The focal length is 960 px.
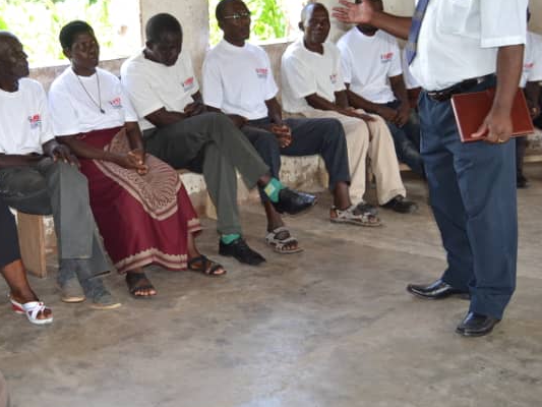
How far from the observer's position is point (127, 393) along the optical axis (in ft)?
10.8

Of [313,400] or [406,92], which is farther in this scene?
[406,92]

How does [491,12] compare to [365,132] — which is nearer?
[491,12]

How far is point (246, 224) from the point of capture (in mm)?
5477

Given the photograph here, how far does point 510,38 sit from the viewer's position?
3.45m

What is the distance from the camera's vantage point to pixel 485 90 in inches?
143

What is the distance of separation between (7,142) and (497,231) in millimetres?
2170

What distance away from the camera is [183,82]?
17.2 feet

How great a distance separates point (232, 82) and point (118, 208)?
129 cm

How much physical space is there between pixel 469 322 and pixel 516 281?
0.47 meters

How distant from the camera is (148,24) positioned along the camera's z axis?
507 centimetres

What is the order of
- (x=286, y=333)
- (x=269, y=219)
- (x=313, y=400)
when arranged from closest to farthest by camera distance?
(x=313, y=400), (x=286, y=333), (x=269, y=219)

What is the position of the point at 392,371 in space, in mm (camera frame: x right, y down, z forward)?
(422, 592, 3434)

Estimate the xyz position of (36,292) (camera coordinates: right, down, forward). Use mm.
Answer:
(-1097, 417, 4411)

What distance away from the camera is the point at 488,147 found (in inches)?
142

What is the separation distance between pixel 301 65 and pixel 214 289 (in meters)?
1.85

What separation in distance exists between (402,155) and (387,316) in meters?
2.23

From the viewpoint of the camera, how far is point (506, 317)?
3950mm

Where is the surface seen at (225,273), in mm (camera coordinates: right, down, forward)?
(-220, 333, 4588)

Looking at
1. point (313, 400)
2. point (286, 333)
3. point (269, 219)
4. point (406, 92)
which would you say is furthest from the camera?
point (406, 92)

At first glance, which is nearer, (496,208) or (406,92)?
(496,208)

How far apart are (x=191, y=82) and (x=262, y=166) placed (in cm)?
78

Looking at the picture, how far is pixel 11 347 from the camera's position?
147 inches
